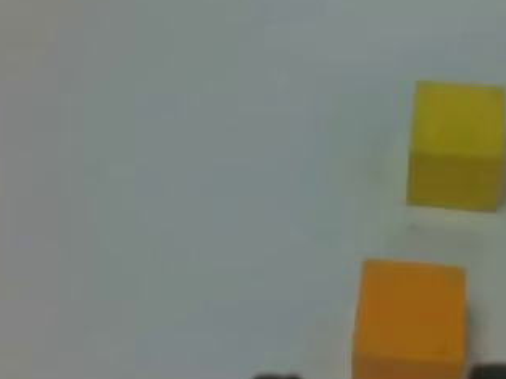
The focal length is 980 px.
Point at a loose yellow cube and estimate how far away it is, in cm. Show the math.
Pixel: (456, 144)
Opposite edges: (453, 209), (463, 83)
Size in the image = √((463 - 453)² + (209 - 83)²) = 126 px
Actual size ≈ 5.6 cm
Distance = focal length × actual size / size in the image = 980 × 5.6 / 126 = 43.6 cm
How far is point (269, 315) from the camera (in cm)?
40.8
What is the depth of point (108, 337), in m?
0.402
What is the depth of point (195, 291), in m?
0.416
